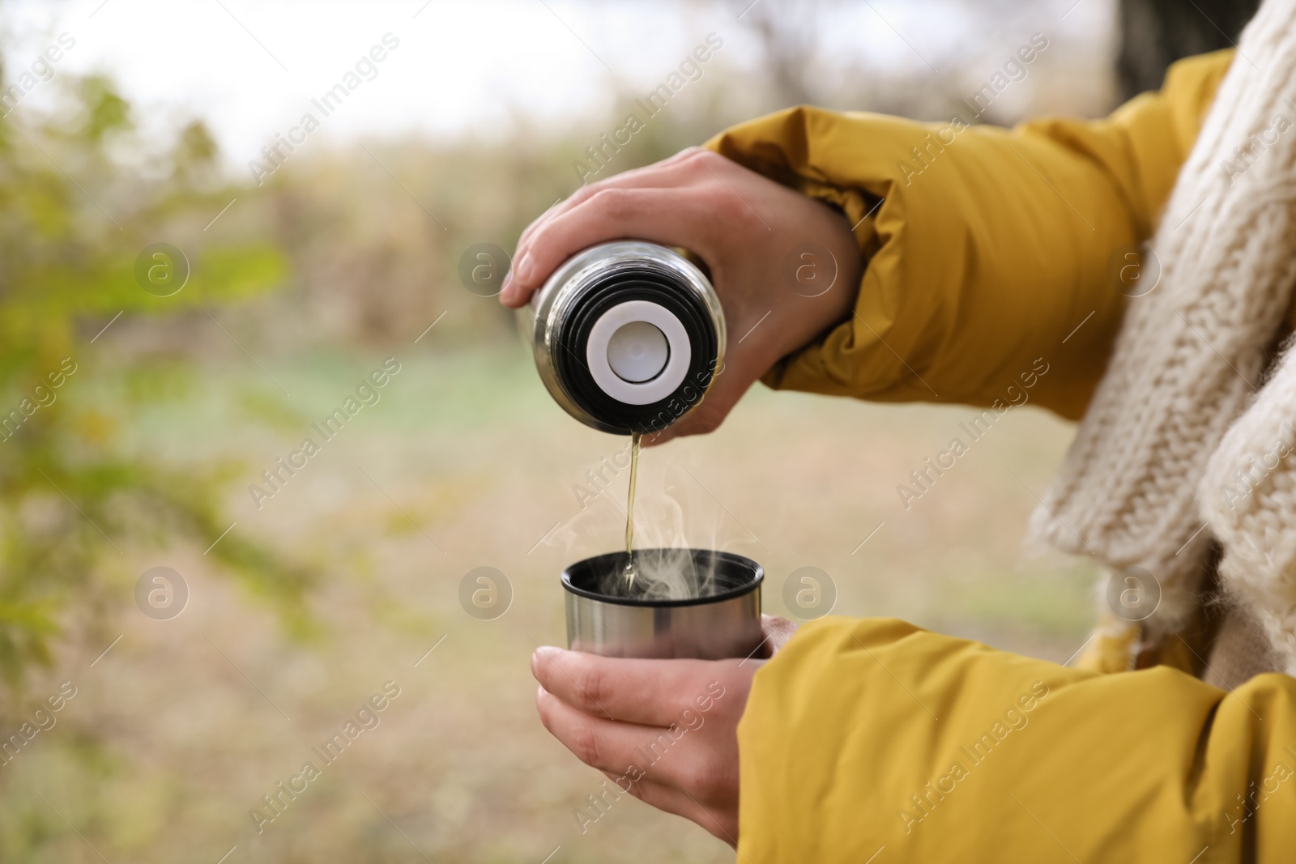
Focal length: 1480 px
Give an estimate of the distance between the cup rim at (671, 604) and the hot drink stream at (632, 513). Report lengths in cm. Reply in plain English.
The direct distance between the cup rim at (671, 604) and the hot drink stream at (632, 513) works out to 6.8 centimeters.
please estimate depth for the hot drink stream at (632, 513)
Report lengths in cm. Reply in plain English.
Seen from the camera, the hot drink stream at (632, 513) lies at a depth of 56.1 centimeters.
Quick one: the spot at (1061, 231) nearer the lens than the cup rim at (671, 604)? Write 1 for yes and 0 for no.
0
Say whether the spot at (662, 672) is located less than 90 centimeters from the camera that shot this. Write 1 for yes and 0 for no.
1
